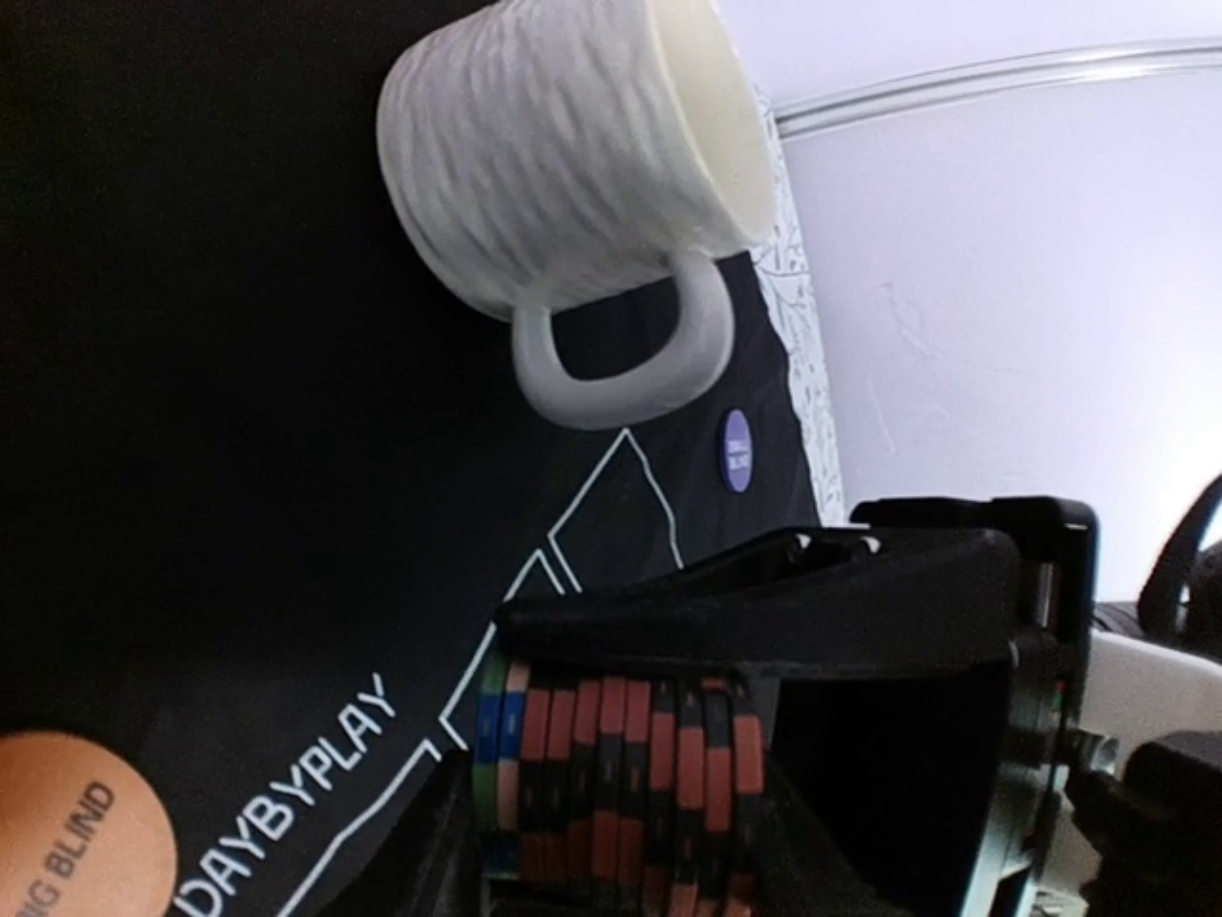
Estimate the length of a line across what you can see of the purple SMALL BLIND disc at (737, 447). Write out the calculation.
Real size: about 4.7 cm
Edge pixels: (737, 409), (737, 491)
Size in the image = 491 - 409 = 82 px
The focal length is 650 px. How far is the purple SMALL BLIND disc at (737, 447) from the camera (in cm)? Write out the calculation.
Depth = focal length * real size / size in the image = 650 * 4.7 / 82 = 37.3 cm
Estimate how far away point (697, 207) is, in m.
0.142
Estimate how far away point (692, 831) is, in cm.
6.5
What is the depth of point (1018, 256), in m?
0.573
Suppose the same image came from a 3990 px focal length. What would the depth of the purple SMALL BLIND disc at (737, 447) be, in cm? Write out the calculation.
Depth = focal length * real size / size in the image = 3990 * 4.7 / 82 = 228.7 cm
